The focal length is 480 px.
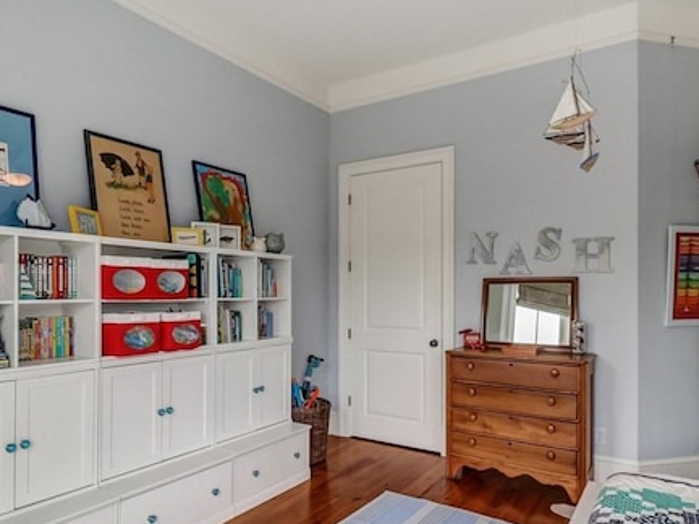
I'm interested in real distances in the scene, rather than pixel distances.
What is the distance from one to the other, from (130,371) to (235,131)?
6.10 feet

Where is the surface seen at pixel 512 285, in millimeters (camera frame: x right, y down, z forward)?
(1134, 170, 3336)

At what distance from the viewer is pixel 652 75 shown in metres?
3.06

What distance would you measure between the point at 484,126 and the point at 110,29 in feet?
8.01

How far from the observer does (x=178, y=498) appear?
2.28 metres

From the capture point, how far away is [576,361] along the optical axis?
2706 millimetres

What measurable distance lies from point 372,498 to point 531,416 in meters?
1.07

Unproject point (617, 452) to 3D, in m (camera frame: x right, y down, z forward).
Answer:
(1.69, 1.20, 2.95)

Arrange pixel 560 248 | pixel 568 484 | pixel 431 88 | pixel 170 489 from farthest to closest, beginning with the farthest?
pixel 431 88 > pixel 560 248 > pixel 568 484 > pixel 170 489

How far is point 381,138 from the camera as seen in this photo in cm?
404

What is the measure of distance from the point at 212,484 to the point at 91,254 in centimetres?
130

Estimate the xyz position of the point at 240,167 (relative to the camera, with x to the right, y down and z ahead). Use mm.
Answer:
(-769, -660, 3479)

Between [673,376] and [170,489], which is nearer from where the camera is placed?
[170,489]

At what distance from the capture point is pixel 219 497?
2486mm

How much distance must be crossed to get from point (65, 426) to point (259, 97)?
2555 millimetres

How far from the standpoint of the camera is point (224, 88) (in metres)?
3.38

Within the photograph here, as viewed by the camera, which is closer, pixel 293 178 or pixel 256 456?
pixel 256 456

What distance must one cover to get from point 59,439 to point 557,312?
287 cm

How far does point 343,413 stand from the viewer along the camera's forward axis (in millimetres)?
4059

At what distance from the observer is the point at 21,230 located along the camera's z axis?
78.8 inches

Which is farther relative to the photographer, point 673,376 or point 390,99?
point 390,99

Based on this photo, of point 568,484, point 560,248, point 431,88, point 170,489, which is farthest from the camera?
point 431,88

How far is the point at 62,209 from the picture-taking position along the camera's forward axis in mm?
2453
